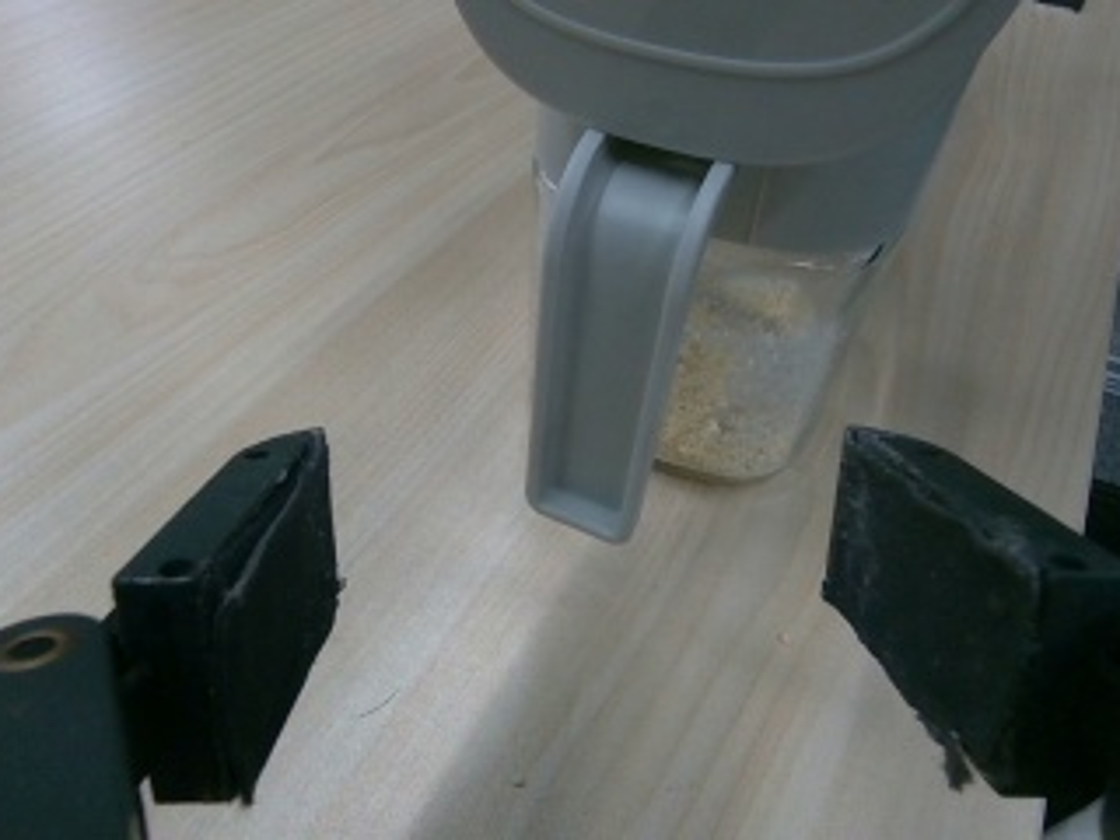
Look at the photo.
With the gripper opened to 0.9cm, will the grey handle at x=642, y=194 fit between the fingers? no
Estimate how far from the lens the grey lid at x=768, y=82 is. 9.5cm
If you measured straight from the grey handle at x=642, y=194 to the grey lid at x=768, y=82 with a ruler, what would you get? 2.2cm
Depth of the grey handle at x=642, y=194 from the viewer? 10.9cm
